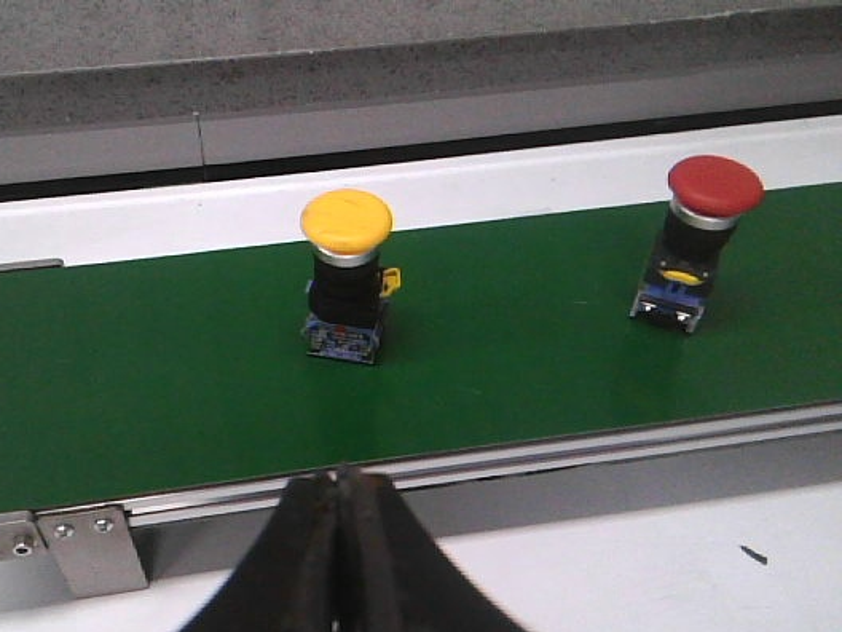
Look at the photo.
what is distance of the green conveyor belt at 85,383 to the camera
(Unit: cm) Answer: ~35.6 cm
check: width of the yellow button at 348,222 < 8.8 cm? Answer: yes
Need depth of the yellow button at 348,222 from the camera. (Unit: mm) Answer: ~315 mm
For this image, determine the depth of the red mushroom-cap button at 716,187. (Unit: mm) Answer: ~327 mm
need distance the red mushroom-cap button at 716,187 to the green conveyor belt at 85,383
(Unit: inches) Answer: ~11.2 in
